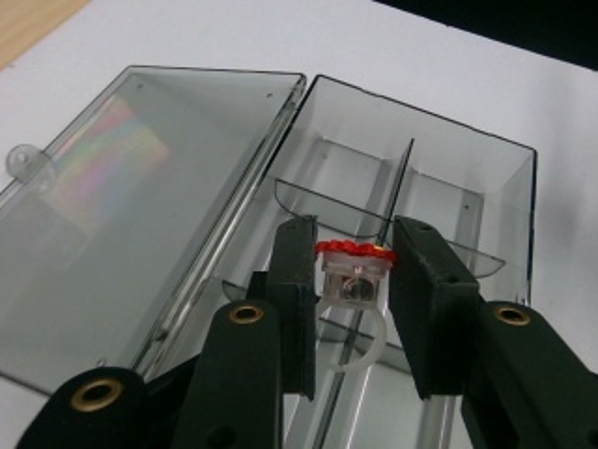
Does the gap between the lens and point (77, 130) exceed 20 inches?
no
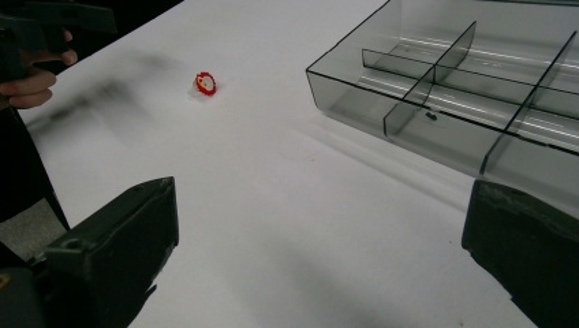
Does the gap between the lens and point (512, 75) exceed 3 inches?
yes
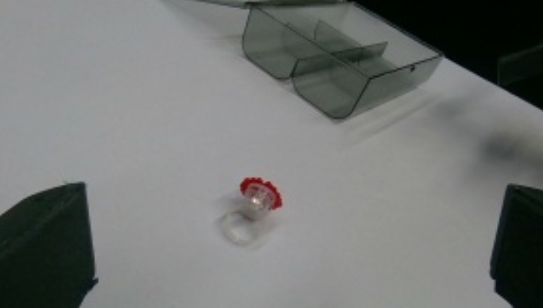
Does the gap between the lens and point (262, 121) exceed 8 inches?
yes
